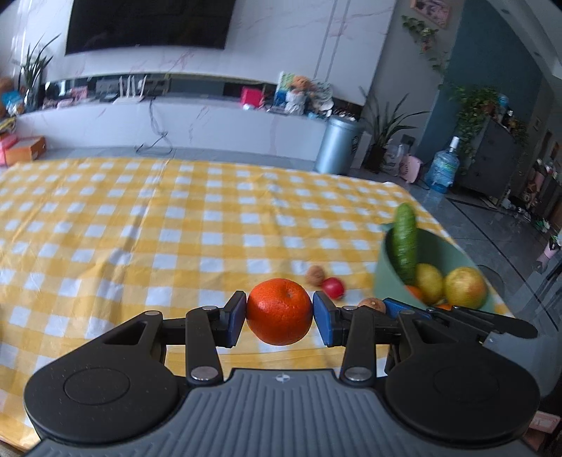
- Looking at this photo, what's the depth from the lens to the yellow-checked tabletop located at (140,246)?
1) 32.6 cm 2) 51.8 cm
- 1
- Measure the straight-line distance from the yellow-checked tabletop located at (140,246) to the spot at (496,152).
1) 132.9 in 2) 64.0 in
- 1
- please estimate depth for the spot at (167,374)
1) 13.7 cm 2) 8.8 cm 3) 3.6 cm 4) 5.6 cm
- 4
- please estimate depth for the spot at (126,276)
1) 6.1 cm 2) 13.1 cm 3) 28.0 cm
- 3
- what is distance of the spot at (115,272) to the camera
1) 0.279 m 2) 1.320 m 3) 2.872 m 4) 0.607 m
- 1
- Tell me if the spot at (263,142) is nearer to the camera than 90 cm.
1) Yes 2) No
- 2
